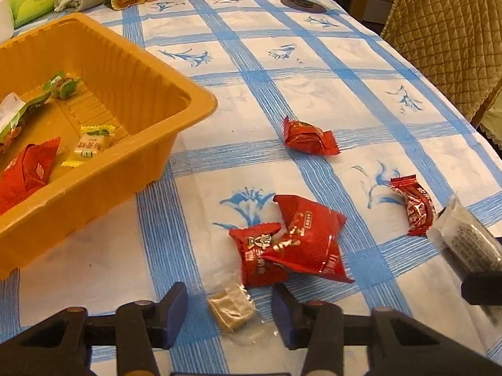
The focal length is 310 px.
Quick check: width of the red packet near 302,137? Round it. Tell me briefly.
Approximately 2 cm.
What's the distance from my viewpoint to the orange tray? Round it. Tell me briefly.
Around 20 cm.
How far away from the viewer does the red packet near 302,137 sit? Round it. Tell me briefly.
Close to 23 cm.
